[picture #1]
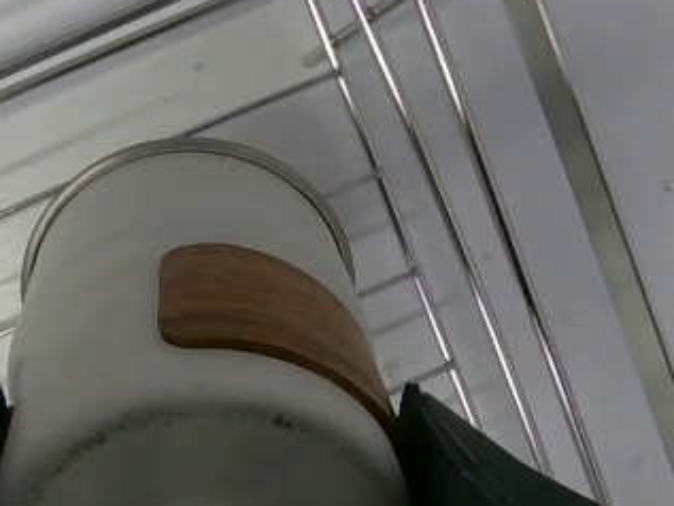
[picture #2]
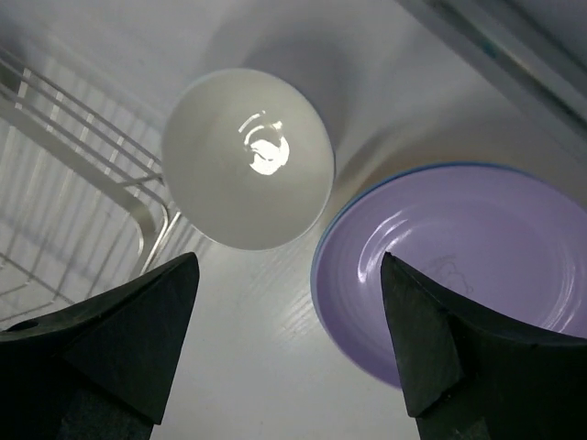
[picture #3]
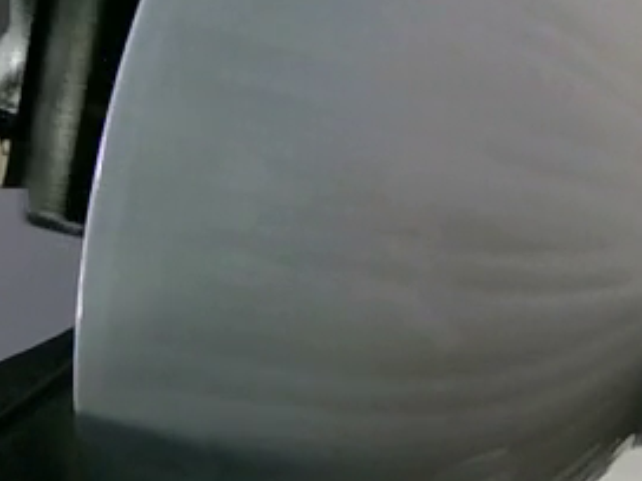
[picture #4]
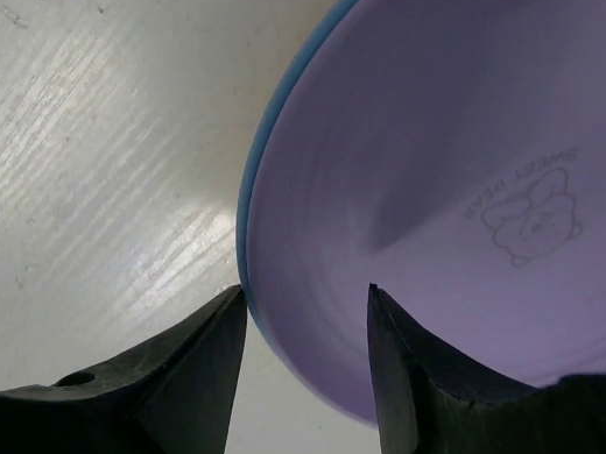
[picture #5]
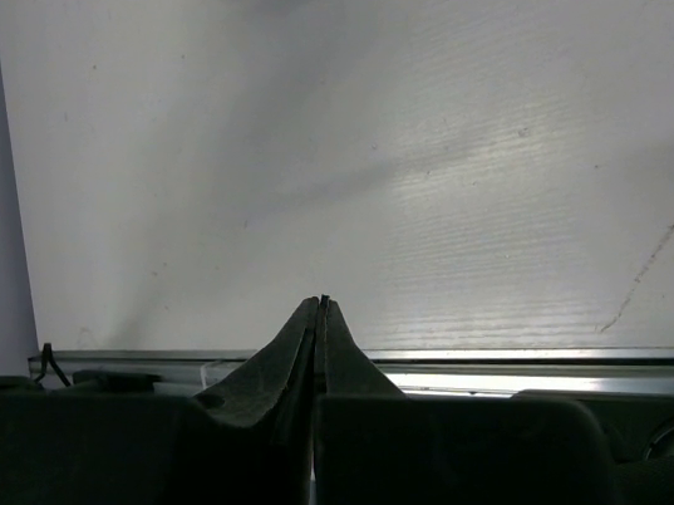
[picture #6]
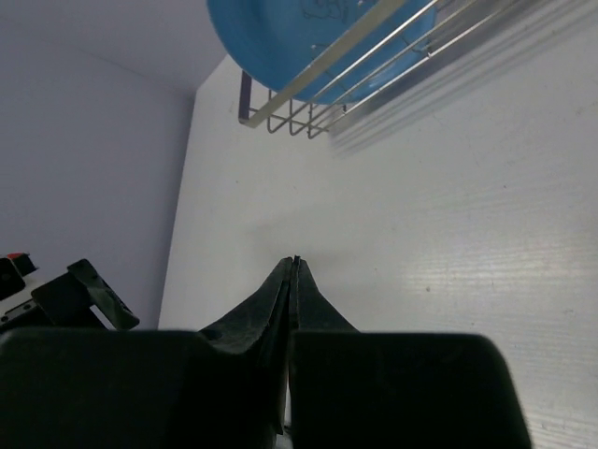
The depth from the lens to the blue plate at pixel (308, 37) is 35.5 cm.
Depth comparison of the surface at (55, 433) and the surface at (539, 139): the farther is the surface at (539, 139).
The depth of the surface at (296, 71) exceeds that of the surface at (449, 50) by 5.4 cm.
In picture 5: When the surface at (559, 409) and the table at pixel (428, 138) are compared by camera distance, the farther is the table at pixel (428, 138).
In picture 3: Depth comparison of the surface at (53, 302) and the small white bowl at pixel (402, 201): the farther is the surface at (53, 302).
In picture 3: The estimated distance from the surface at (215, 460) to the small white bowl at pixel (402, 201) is 3.1 cm.
